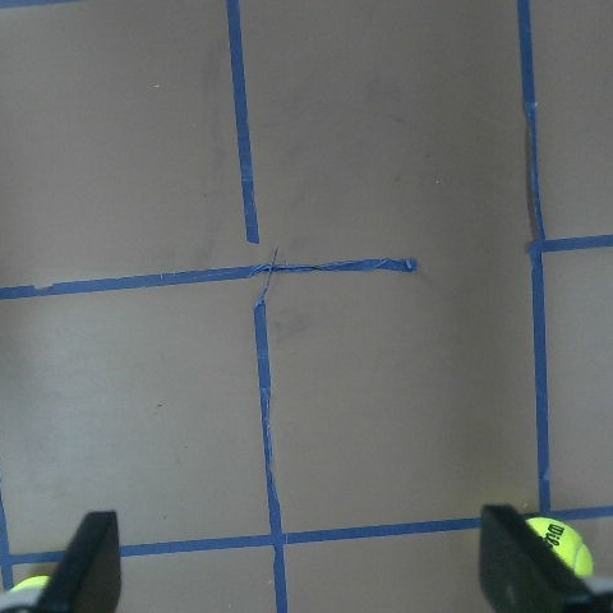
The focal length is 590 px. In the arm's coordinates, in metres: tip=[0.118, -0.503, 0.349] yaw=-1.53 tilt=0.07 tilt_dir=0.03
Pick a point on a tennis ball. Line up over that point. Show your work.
Tennis ball: at (562, 539)
Spot straight below the gripper: (269, 363)
Offset right in the picture ≈ 0.233 m
Offset up in the picture ≈ -0.146 m
Picture right, in the arm's axes = (cos(yaw), sin(yaw)) = (cos(-1.53), sin(-1.53)) = (0.041, -0.999)
Picture up, in the arm's axes = (-sin(yaw), cos(yaw)) = (0.999, 0.041)
Move = offset right × picture right + offset up × picture up = 0.233 × (0.041, -0.999) + (-0.146) × (0.999, 0.041) = (-0.136, -0.239) m
Target = tip + move = (0.118, -0.503) + (-0.136, -0.239) = (-0.018, -0.742) m
Length of the move = √((-0.136)² + (-0.239)²) = 0.275 m
Lined up already (within 0.02 m)? 0.275 ≥ 0.02, so no
